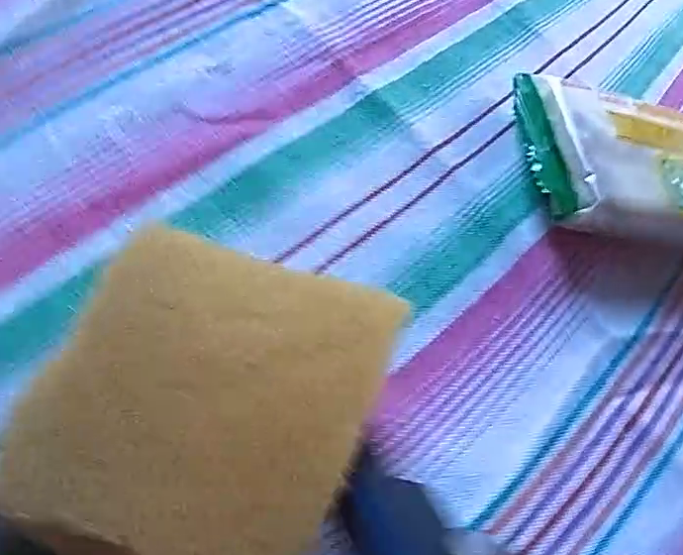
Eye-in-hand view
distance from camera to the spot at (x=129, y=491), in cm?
The spot at (x=129, y=491) sits about 8.6 cm away.
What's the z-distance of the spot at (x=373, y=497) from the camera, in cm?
About 9.8 cm.
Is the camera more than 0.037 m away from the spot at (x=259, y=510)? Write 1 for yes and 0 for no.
1
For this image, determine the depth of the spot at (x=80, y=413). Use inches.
Roughly 3.5 in from the viewpoint.
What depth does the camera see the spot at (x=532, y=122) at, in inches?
About 6.8 in from the camera.
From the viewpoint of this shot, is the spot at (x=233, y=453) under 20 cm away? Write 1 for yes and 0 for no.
1
